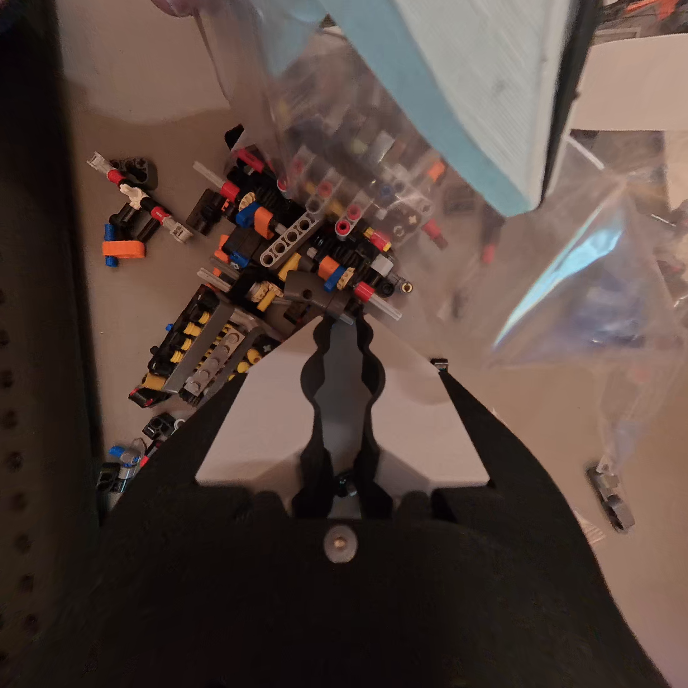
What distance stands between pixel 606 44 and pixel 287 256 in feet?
0.493

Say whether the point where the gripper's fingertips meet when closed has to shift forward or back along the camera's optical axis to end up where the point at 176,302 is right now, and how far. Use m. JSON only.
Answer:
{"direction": "forward", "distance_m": 0.019}

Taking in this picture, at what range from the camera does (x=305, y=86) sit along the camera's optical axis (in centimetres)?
11.4

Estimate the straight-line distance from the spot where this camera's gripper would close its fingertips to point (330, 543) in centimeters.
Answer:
11.4

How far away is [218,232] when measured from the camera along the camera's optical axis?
0.557 ft

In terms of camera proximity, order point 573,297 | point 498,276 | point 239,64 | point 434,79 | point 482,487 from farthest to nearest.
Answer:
point 498,276 → point 573,297 → point 239,64 → point 482,487 → point 434,79

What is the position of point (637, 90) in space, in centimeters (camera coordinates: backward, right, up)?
(-11.2, 11.4, 9.9)

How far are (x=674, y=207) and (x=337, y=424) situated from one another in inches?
7.66

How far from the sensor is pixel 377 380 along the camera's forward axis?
0.100m

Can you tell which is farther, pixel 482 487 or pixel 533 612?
pixel 482 487

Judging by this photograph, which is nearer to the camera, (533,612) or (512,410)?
(533,612)

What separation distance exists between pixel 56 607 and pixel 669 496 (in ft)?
1.080

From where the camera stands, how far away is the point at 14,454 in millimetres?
153

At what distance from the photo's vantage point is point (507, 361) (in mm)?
160

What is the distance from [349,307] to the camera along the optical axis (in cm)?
14.0

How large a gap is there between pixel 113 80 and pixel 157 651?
26.4cm

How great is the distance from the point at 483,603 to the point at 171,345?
0.137 metres

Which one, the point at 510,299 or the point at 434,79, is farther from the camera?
the point at 510,299

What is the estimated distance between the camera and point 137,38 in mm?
171

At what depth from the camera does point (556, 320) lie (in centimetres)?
13.9

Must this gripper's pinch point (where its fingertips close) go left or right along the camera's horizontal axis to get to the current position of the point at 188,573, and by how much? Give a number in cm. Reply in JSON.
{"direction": "left", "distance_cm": 2.5}

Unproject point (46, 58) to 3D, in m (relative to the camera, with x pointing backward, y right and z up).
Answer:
(-0.166, -0.171, 0.164)

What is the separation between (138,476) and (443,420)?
74 mm

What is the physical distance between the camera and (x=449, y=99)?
0.116ft

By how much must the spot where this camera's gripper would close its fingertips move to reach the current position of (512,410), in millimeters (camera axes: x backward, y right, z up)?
(-7, 93, -51)

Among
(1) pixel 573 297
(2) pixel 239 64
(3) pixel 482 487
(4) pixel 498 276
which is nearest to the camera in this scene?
(3) pixel 482 487

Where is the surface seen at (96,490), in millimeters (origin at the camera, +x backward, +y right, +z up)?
(-173, -148, -88)
